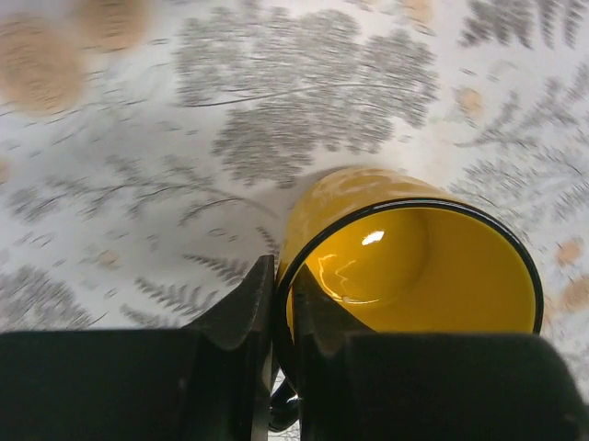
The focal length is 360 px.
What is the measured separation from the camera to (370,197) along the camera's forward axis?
125 millimetres

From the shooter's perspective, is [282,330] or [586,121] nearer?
[282,330]

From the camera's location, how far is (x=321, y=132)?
0.187m

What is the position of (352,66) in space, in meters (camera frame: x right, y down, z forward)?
(0.032, -0.078, 0.178)

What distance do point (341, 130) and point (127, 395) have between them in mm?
175

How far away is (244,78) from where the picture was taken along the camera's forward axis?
6.77 inches

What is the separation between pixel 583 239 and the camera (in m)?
0.239

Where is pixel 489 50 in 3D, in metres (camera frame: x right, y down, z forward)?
(0.106, -0.091, 0.187)

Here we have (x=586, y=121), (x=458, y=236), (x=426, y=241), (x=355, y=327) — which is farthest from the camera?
(x=586, y=121)

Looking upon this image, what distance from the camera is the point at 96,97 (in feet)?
0.539

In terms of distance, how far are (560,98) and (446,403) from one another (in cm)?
23.9

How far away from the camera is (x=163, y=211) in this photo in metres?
0.186

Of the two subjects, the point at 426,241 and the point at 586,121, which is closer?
the point at 426,241

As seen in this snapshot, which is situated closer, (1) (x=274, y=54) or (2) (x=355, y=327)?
(2) (x=355, y=327)

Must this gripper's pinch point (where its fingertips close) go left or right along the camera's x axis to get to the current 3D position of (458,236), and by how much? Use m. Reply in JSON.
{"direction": "right", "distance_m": 0.076}

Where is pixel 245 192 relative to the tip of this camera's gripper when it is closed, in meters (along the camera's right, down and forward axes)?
(-0.021, -0.035, 0.041)

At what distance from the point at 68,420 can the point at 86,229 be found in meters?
0.176

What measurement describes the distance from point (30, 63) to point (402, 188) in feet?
0.547

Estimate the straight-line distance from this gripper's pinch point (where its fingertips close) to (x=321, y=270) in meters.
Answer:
0.053

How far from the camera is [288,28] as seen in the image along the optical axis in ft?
0.551

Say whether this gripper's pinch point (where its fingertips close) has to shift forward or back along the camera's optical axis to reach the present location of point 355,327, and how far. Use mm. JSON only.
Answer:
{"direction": "back", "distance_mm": 69}

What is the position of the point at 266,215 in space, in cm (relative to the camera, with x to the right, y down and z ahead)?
(-1.1, -0.5, 19.6)

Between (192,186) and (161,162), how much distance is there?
19mm

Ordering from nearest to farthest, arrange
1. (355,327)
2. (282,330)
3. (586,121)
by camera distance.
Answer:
(355,327) → (282,330) → (586,121)

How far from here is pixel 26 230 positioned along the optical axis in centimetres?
17.8

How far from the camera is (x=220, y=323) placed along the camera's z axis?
0.081m

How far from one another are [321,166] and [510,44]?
0.118 metres
